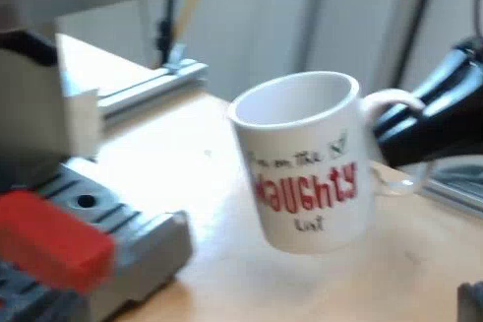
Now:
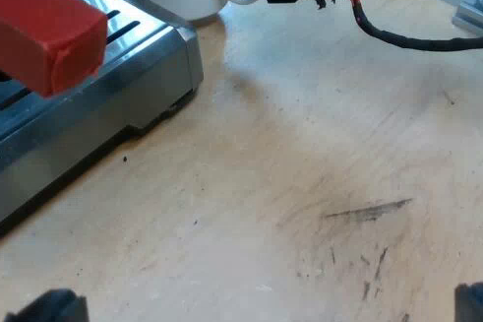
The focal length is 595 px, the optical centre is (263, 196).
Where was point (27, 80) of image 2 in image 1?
[54, 288]
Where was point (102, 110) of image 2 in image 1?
[106, 288]
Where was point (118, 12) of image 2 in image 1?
[123, 204]
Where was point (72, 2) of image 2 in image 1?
[89, 233]
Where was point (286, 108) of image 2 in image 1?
[267, 275]
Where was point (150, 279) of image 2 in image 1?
out of view
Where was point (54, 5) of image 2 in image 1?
[75, 236]
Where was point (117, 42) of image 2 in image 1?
[122, 229]
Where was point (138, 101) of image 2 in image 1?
[137, 278]
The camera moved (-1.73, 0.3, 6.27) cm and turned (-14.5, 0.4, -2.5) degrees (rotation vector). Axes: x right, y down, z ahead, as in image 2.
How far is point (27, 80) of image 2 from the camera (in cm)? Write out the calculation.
Match in image 1: (54, 288)
Lens distortion: small
Corrected for the turn = (54, 288) rotated by (14.5, -0.4, 2.5) degrees = (50, 127)
Disparity in y = 127 − 80 = 47 px
Pixels from centre = 127 − 196 = -69 px
Depth = (focal length × move down − pixels from centre × move ahead) ÷ disparity = (595 × 0.3 − (-69) × 6.27) ÷ 47 = (178.5 − (-432.63)) ÷ 47 = 611.13 ÷ 47 = 13.0 cm
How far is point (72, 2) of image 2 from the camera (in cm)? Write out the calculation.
Match in image 1: (89, 233)
Lens distortion: small
Corrected for the turn = (89, 233) rotated by (14.5, -0.4, 2.5) degrees = (83, 73)
Disparity in y = 73 − 2 = 71 px
Pixels from centre = 73 − 196 = -123 px
Depth = (focal length × move down − pixels from centre × move ahead) ÷ disparity = (595 × 0.3 − (-123) × 6.27) ÷ 71 = (178.5 − (-771.21)) ÷ 71 = 949.71 ÷ 71 = 13.4 cm
